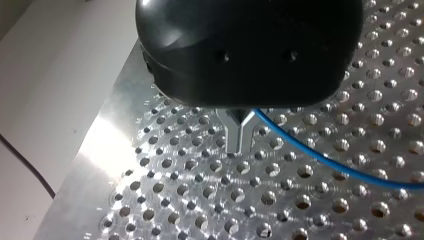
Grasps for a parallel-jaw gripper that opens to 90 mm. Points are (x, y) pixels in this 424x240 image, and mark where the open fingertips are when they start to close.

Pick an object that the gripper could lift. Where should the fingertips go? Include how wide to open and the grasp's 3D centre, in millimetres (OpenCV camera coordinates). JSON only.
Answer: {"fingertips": [[245, 169], [387, 128]], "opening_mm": 77, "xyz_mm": [54, 12, 165]}

